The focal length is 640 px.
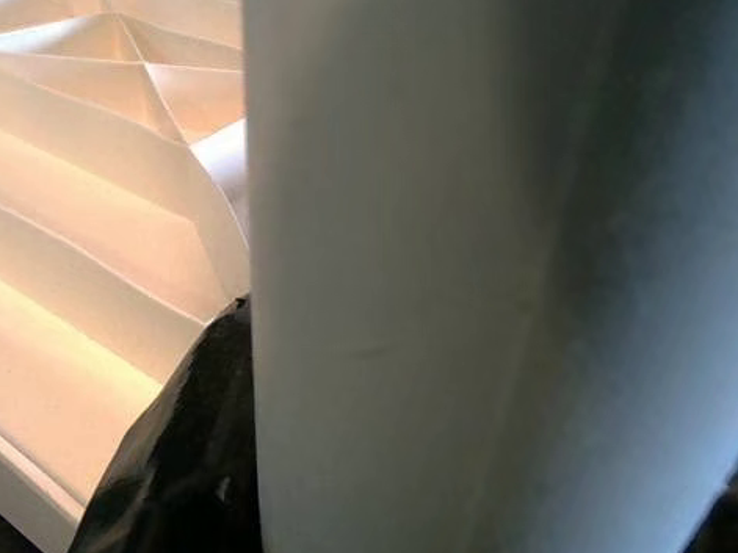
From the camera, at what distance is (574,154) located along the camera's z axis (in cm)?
4.3

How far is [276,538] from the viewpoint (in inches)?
2.48

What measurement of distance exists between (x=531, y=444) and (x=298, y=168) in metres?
0.030

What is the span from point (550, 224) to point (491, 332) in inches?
0.40

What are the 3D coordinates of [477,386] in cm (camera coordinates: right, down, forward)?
(0.9, 0.9, 5.3)

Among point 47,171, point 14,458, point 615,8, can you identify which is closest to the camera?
point 615,8

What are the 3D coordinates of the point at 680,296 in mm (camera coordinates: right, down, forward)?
(24, 2, 48)

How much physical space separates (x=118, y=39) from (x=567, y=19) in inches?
12.74

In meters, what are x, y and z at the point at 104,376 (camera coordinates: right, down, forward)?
(-0.062, 0.023, 0.148)

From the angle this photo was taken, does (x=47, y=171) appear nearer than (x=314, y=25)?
No

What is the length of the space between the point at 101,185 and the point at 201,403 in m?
0.178

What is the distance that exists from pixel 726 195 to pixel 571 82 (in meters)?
0.014

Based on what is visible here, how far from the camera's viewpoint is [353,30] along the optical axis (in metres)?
0.044

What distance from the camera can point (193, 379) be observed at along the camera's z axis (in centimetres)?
6.7

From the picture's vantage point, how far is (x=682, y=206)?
1.75 inches

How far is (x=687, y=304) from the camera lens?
0.049 m

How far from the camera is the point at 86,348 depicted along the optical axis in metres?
0.155

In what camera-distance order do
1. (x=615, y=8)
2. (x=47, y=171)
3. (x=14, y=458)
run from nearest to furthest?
(x=615, y=8)
(x=14, y=458)
(x=47, y=171)

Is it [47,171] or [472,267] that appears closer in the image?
[472,267]

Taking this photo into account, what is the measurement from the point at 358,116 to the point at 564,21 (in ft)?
0.052

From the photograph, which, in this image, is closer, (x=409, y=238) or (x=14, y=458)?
(x=409, y=238)

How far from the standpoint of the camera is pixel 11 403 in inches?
5.44

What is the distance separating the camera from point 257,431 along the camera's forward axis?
0.063 metres
